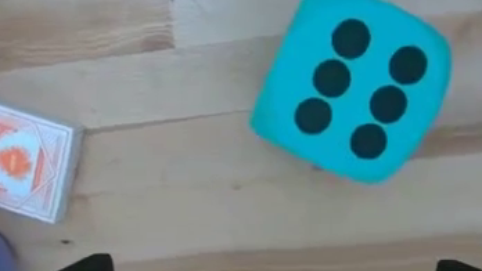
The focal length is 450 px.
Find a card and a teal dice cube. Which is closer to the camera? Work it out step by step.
Card: pixel (3, 152), depth ≈ 28.6 cm
Teal dice cube: pixel (348, 107), depth ≈ 20.8 cm
Compare the depths: 20.8 < 28.6
Closer to the camera: teal dice cube
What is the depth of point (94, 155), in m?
0.30
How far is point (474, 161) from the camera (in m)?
0.28
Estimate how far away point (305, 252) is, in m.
0.31
